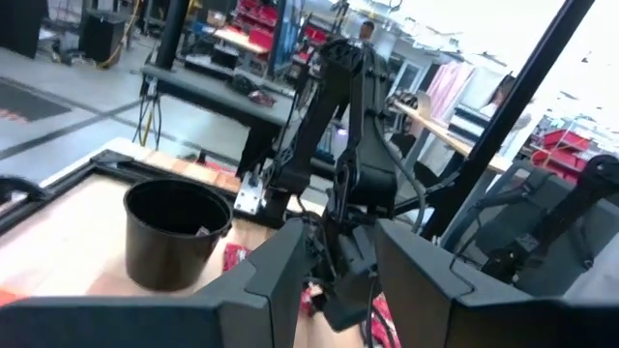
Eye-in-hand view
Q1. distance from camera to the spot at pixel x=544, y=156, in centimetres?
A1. ~485.9 cm

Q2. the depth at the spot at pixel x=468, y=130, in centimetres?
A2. ~238.1 cm

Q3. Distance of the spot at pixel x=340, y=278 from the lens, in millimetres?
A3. ~365 mm

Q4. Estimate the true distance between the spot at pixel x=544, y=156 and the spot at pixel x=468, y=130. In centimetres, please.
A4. ~347.6 cm

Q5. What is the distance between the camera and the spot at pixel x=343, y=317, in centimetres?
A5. ~41.1 cm

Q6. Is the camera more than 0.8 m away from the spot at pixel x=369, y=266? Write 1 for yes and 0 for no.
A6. 0

